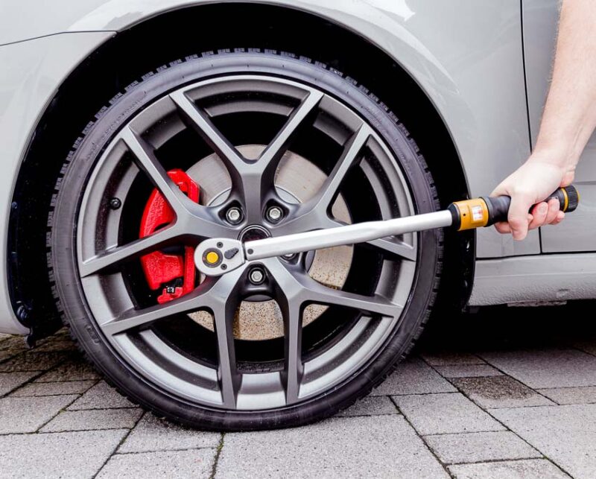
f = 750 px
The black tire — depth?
111.3 cm
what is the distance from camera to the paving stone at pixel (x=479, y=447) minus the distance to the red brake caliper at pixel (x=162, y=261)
-17.4 cm
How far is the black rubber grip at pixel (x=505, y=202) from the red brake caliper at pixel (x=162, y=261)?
54.9 cm
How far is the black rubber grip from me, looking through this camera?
108.2 cm
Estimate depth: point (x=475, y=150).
115.2 cm
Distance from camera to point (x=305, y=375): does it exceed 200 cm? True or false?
false
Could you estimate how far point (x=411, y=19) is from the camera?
112.4 cm
